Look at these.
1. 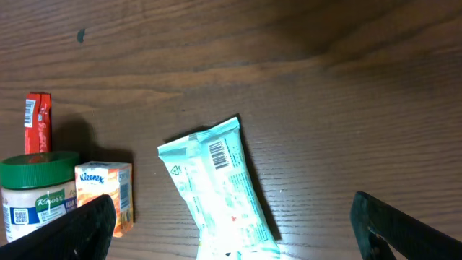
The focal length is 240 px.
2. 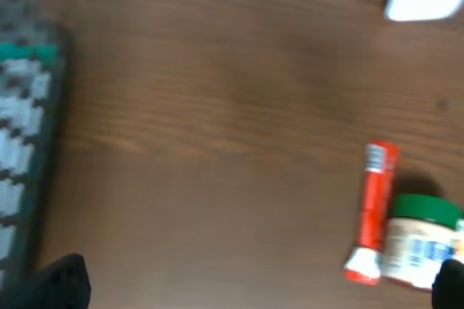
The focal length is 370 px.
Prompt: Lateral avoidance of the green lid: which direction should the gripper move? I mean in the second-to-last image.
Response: Right.

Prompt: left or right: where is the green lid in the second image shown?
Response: Right.

